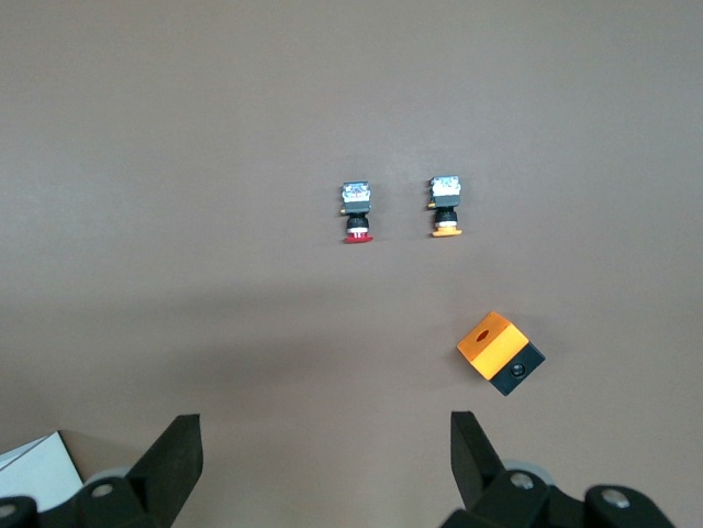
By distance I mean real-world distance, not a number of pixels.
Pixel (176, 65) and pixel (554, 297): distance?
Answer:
approx. 0.600 m
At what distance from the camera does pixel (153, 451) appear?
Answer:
approx. 0.122 m
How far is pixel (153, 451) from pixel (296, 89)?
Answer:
approx. 0.523 m
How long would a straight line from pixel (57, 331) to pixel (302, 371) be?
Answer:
approx. 0.352 m
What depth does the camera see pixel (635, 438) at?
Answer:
approx. 0.613 m
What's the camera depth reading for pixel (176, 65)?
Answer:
approx. 0.556 m
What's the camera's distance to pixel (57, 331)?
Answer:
approx. 0.597 m
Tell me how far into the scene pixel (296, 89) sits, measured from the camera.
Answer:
approx. 0.559 m
